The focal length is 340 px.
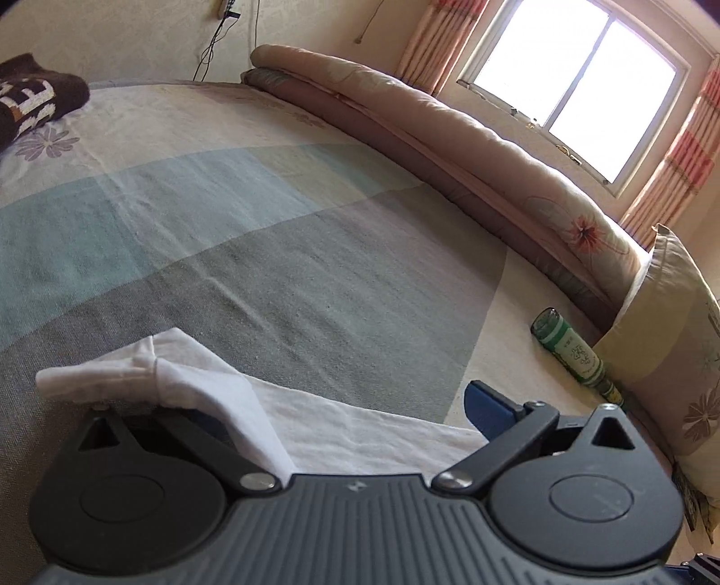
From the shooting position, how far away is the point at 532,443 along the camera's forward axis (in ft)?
0.23

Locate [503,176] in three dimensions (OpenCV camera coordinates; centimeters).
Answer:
(30.7, -26.6, 61.8)

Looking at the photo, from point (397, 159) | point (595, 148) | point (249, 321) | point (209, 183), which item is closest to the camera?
point (249, 321)

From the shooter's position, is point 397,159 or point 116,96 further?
point 397,159

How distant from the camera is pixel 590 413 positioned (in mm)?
360

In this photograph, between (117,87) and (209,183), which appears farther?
(117,87)

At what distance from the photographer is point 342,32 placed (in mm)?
1650

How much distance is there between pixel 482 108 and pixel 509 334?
7.280 feet

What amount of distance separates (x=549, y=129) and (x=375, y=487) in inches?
102.05

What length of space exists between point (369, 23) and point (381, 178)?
80.95 inches

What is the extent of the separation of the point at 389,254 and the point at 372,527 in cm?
36.4

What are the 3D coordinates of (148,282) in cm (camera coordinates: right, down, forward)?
(-15.3, -1.5, 21.3)

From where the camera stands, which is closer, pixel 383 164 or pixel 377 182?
pixel 377 182

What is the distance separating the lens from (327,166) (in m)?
0.53

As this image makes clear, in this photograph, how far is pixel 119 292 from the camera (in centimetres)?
19.4

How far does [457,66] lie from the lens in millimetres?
1867

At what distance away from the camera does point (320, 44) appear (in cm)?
160.5

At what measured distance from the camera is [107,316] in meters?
0.18

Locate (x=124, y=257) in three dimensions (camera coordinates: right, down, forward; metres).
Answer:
(-0.182, -0.037, 0.216)

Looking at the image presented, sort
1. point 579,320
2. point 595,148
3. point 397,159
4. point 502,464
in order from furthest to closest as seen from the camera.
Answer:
point 595,148
point 397,159
point 579,320
point 502,464

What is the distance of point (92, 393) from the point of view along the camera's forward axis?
0.08 m

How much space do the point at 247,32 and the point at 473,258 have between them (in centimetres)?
157.2

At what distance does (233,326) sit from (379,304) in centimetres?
14.2
